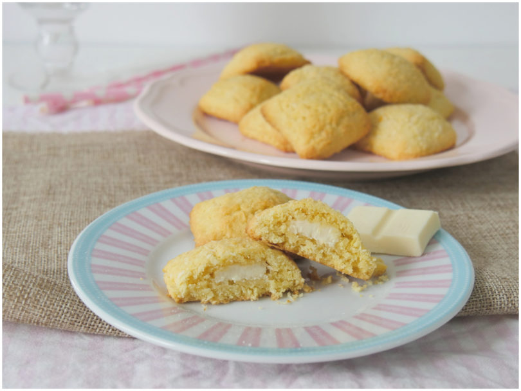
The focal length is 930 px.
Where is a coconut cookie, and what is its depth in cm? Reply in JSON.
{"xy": [231, 272], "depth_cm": 41.2}
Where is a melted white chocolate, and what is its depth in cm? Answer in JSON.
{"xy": [316, 231], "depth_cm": 42.3}
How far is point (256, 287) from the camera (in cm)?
41.4
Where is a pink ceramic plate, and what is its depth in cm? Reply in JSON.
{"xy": [224, 139], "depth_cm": 61.5}
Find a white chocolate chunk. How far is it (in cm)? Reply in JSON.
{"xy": [395, 229], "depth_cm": 45.0}
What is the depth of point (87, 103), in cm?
74.5
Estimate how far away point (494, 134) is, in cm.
61.0
